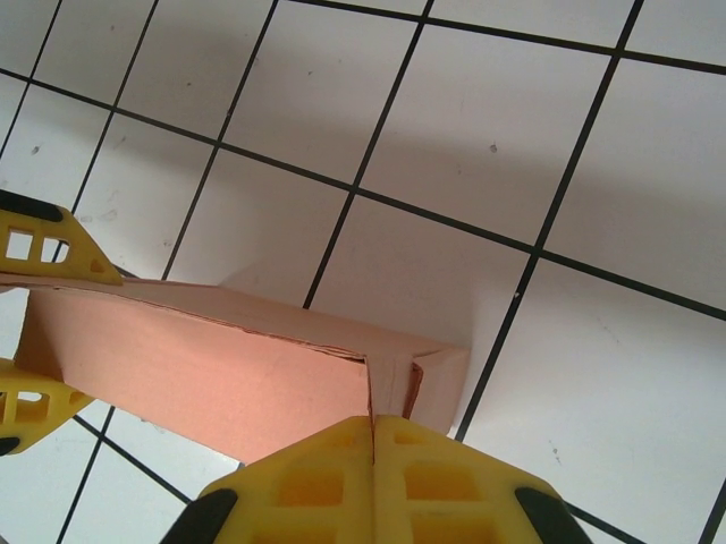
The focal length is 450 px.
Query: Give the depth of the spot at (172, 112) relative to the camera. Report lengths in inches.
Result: 11.7 inches
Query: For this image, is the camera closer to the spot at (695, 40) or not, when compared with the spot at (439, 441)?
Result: no
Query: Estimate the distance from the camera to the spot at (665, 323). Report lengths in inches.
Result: 7.4 inches
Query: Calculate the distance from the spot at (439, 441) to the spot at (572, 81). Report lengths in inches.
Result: 8.0 inches
